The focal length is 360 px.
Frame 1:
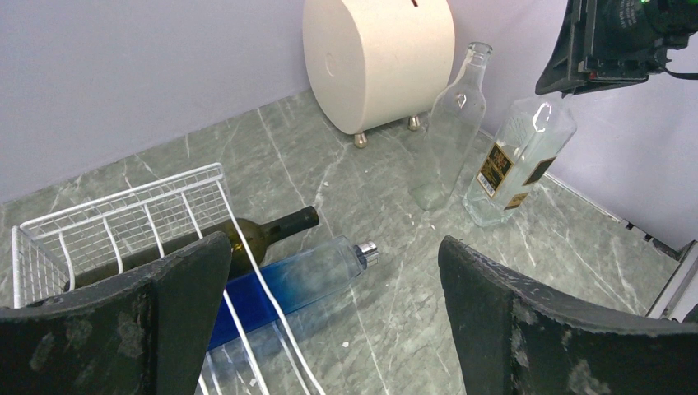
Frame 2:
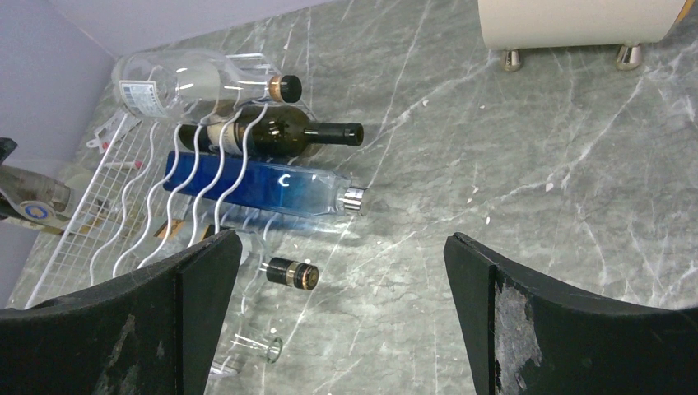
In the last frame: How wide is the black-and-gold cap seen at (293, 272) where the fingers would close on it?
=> Somewhere near 2.9 centimeters.
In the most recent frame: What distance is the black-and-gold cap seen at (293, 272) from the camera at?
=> Depth: 40.0 centimeters.
